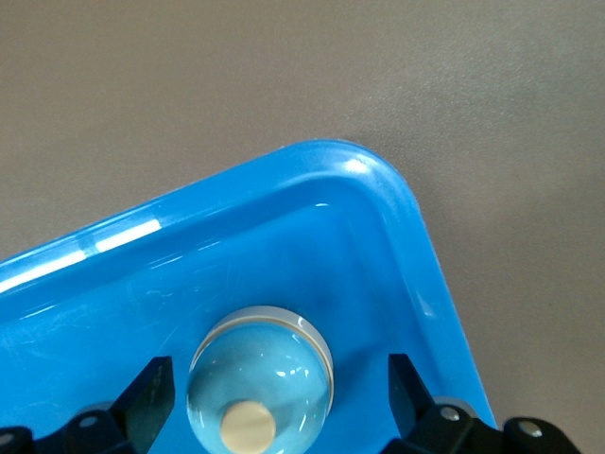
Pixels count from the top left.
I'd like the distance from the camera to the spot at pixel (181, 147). Measured from the camera, the spot at pixel (181, 147) is 16.5 cm away.
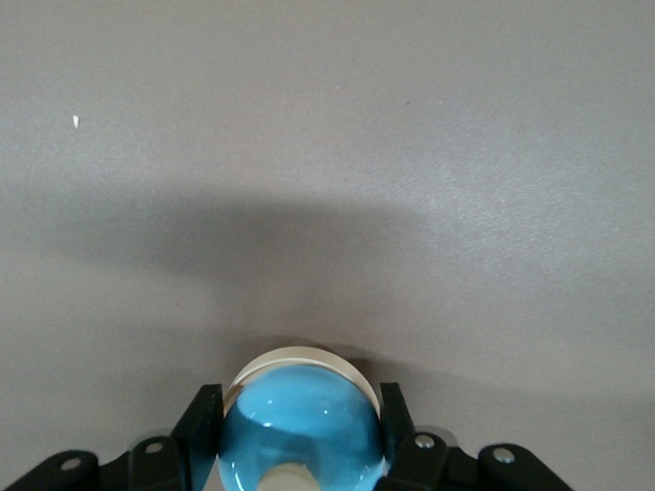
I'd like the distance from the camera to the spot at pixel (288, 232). Measured from the camera, the spot at pixel (288, 232) is 17.2 cm away.
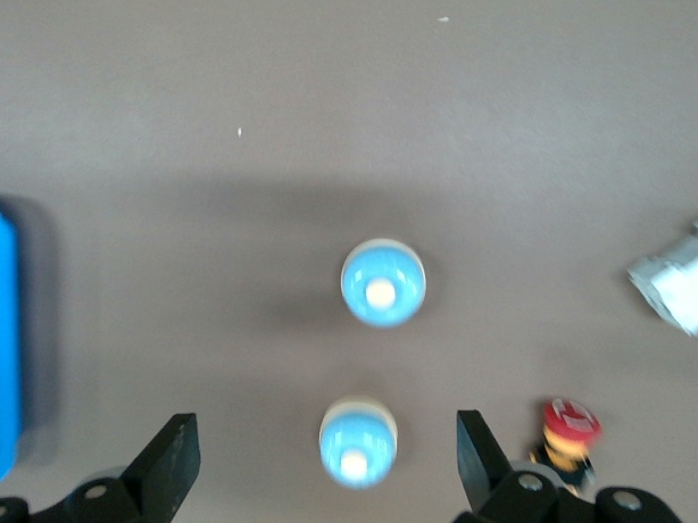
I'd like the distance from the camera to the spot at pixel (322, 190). Measured from the camera, the spot at pixel (322, 190) is 33.3 cm away.
